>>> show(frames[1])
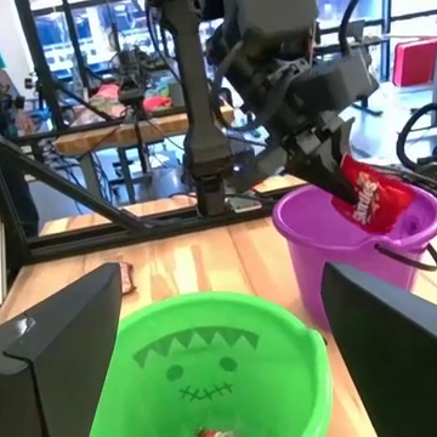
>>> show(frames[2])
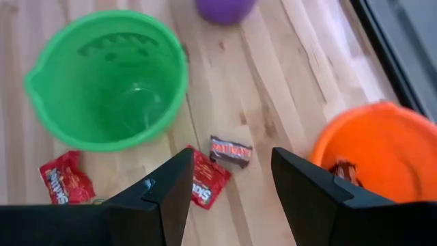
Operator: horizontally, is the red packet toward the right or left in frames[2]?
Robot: Left.
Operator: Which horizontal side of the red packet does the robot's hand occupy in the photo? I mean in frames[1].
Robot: Left.
